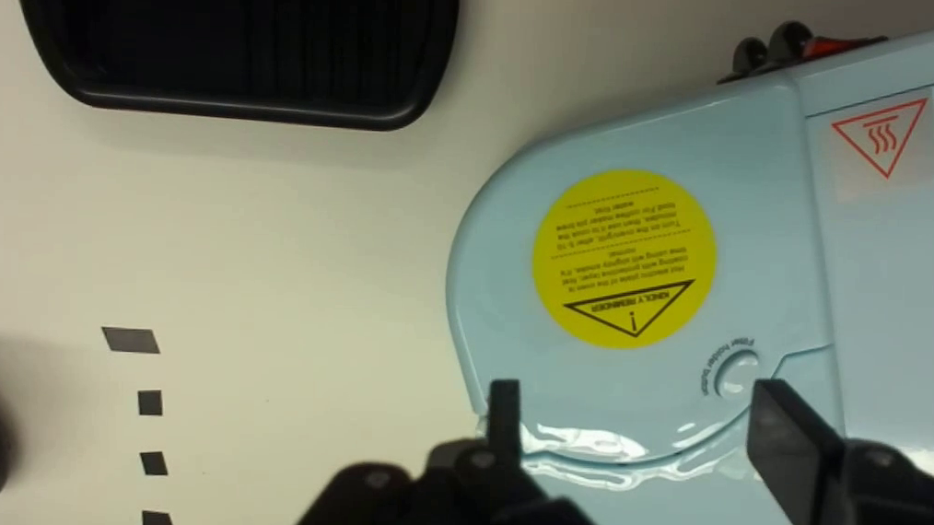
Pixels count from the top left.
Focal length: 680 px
1. how far away is the yellow sticker at 624,260 from the camera in this shot
(A) 47 centimetres (B) 24 centimetres
B
2. how wide the yellow sticker at 624,260 is?
(A) 19 centimetres (B) 11 centimetres (C) 4 centimetres (D) 6 centimetres
D
3. distance camera the round pale blue button at 736,374
(A) 25 centimetres (B) 17 centimetres
A
